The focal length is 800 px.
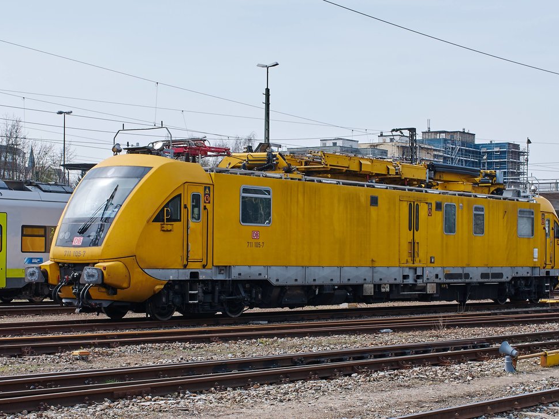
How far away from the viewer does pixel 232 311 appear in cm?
1839

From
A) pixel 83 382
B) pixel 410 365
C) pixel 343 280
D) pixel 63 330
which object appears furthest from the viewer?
pixel 343 280

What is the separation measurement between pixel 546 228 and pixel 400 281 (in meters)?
6.97

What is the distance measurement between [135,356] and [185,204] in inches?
187

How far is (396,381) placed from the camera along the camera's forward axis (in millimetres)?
11244

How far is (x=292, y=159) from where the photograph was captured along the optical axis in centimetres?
2025

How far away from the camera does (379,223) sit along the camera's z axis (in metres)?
20.7

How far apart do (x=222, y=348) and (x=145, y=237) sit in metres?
3.54

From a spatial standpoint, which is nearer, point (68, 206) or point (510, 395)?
point (510, 395)

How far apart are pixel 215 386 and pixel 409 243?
473 inches

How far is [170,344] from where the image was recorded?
13767mm

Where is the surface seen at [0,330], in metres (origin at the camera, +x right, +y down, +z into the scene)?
(-5.30, 2.31, 15.47)

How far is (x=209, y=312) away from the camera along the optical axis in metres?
17.9

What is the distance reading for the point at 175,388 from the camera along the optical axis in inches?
393

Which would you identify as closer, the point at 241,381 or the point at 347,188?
the point at 241,381

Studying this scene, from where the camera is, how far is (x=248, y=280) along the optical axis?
18109mm

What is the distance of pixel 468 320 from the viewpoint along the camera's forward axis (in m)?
18.9

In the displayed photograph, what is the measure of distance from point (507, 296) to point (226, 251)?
37.4ft

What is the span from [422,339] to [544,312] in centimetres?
818

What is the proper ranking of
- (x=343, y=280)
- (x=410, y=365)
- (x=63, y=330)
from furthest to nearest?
(x=343, y=280) > (x=63, y=330) > (x=410, y=365)

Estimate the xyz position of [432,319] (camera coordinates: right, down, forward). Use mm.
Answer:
(3593, 2588, 18820)

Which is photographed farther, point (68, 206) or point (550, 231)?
point (550, 231)

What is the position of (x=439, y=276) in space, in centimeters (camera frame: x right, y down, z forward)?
(441, 186, 2211)
